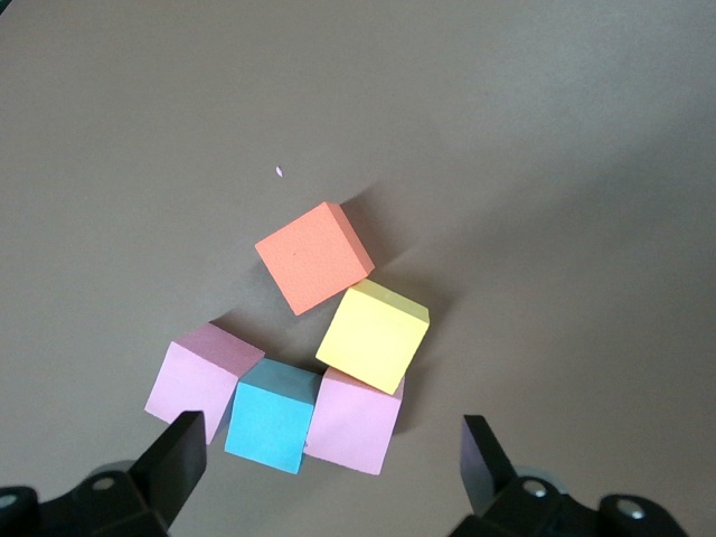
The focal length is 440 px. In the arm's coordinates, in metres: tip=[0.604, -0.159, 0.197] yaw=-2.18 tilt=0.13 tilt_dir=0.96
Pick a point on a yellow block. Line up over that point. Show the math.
Yellow block: at (378, 327)
Spot straight below the gripper: (374, 343)
Offset right in the picture ~ 0.004 m
Offset up in the picture ~ 0.012 m
Picture right, in the arm's axes = (cos(yaw), sin(yaw)) = (cos(-2.18), sin(-2.18)) = (-0.572, -0.820)
Picture up, in the arm's axes = (-sin(yaw), cos(yaw)) = (0.820, -0.572)
Move = offset right * picture right + offset up * picture up = 0.004 * (-0.572, -0.820) + 0.012 * (0.820, -0.572) = (0.008, -0.010) m
Goal = tip + move = (0.604, -0.159) + (0.008, -0.010) = (0.612, -0.169) m
Length of the move = sqrt(0.008**2 + (-0.010)**2) = 0.013 m
Lined up before the move (within 0.02 m)? 0.013 < 0.02, so yes
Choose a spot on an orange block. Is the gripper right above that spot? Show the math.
Orange block: at (314, 257)
Spot straight below the gripper: (374, 343)
Offset right in the picture ~ -0.039 m
Offset up in the picture ~ 0.062 m
Picture right, in the arm's axes = (cos(yaw), sin(yaw)) = (cos(-2.18), sin(-2.18)) = (-0.572, -0.820)
Picture up, in the arm's axes = (-sin(yaw), cos(yaw)) = (0.820, -0.572)
Move = offset right * picture right + offset up * picture up = -0.039 * (-0.572, -0.820) + 0.062 * (0.820, -0.572) = (0.073, -0.003) m
Goal = tip + move = (0.604, -0.159) + (0.073, -0.003) = (0.677, -0.162) m
Length of the move = sqrt(0.073**2 + (-0.003)**2) = 0.073 m
Lined up (within 0.02 m)? 0.073 >= 0.02, so no
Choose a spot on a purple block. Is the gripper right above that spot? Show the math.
Purple block: at (205, 364)
Spot straight below the gripper: (374, 343)
Offset right in the picture ~ -0.129 m
Offset up in the picture ~ -0.018 m
Picture right, in the arm's axes = (cos(yaw), sin(yaw)) = (cos(-2.18), sin(-2.18)) = (-0.572, -0.820)
Picture up, in the arm's axes = (-sin(yaw), cos(yaw)) = (0.820, -0.572)
Move = offset right * picture right + offset up * picture up = -0.129 * (-0.572, -0.820) + (-0.018) * (0.820, -0.572) = (0.059, 0.116) m
Goal = tip + move = (0.604, -0.159) + (0.059, 0.116) = (0.663, -0.043) m
Length of the move = sqrt(0.059**2 + 0.116**2) = 0.130 m
Lined up (within 0.02 m)? 0.130 >= 0.02, so no
